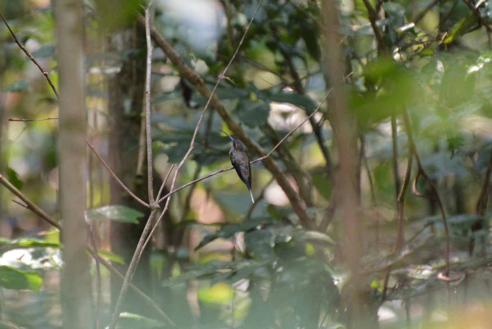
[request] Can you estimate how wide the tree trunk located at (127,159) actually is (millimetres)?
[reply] 89 millimetres
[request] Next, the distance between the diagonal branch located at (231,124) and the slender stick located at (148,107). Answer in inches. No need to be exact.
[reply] 14 inches
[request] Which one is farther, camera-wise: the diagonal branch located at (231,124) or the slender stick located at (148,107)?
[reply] the diagonal branch
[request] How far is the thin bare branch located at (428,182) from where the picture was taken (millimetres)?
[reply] 1402 millimetres
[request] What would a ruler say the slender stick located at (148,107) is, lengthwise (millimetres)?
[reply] 309 millimetres
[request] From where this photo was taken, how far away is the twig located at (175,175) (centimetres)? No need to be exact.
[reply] 107 centimetres
